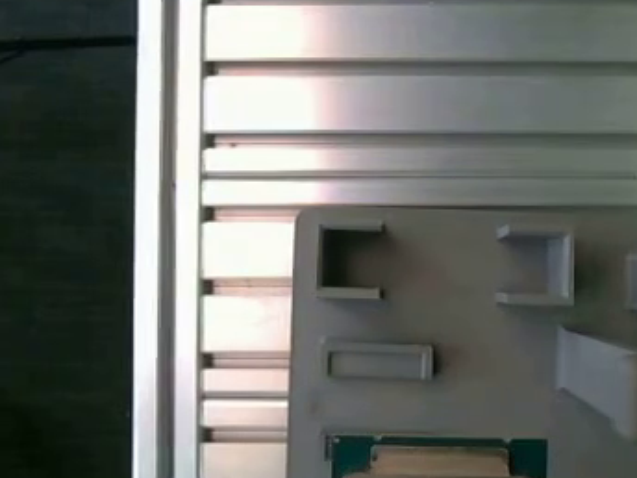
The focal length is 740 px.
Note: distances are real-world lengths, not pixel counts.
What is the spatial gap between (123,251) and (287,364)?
0.954m

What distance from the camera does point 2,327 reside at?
1.314 m

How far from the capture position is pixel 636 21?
38.9cm

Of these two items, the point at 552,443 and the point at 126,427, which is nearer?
the point at 552,443

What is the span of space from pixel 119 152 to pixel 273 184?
965 mm

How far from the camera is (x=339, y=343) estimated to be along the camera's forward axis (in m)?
0.380

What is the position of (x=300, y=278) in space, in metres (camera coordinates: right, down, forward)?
(-0.009, 0.021, 0.396)

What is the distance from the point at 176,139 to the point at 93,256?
0.943 metres

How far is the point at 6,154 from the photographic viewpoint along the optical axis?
4.379 ft

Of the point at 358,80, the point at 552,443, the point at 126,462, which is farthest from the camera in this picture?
the point at 126,462

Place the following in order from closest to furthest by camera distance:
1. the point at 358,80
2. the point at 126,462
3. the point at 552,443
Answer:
the point at 552,443, the point at 358,80, the point at 126,462

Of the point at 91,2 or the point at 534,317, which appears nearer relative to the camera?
the point at 534,317

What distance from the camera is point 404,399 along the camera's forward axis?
0.385 metres

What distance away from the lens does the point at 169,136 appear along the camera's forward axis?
1.368 feet

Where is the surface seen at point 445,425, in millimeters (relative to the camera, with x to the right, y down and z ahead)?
(67, 98, 383)

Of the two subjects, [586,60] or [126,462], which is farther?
[126,462]

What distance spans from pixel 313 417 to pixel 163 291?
0.107 meters

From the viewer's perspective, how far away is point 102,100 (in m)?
1.319

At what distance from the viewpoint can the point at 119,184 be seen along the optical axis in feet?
4.291

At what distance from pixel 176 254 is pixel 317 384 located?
10.5 cm

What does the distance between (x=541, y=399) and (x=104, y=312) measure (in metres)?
1.037

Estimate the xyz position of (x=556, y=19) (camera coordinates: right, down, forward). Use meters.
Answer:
(0.131, -0.121, 0.394)

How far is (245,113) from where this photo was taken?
0.410 metres
